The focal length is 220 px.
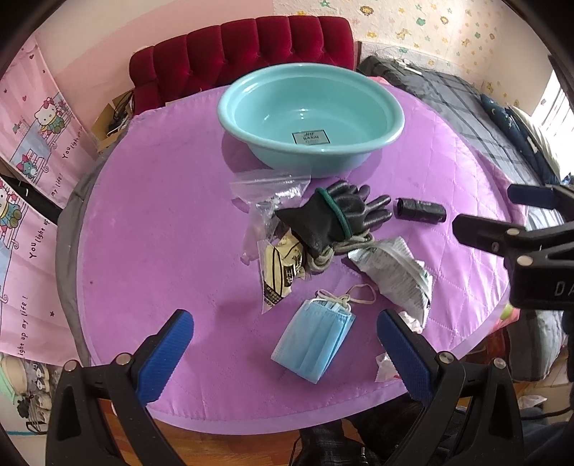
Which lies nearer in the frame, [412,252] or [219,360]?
[219,360]

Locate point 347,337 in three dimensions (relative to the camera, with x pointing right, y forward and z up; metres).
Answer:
(0.074, 0.228, -0.102)

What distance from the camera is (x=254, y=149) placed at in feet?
0.886

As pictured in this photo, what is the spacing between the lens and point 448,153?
320 millimetres

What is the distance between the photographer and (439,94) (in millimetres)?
818

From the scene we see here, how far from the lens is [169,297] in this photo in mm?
251

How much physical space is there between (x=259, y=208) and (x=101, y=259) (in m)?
0.282

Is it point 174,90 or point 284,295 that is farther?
point 174,90

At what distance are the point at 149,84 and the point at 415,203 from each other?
131.0 centimetres

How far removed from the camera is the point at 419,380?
6.3cm

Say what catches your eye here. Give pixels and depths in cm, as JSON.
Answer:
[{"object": "teal basin", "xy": [310, 115], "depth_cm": 36.7}, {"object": "black glove", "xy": [337, 215], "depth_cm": 20.7}, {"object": "black roll", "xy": [420, 212], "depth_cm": 25.5}, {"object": "blue face mask", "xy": [314, 341], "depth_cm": 20.2}, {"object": "foil pouch", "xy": [393, 276], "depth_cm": 21.8}]

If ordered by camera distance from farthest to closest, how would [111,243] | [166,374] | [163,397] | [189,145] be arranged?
[189,145], [111,243], [163,397], [166,374]

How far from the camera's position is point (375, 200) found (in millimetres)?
247

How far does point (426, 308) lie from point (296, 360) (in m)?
0.154

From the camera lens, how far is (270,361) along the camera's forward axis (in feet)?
0.729

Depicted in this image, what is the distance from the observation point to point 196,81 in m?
0.842

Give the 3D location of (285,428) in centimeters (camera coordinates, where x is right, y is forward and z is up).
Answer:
(0.3, 18.8, -20.5)

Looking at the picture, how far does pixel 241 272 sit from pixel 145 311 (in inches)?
5.71
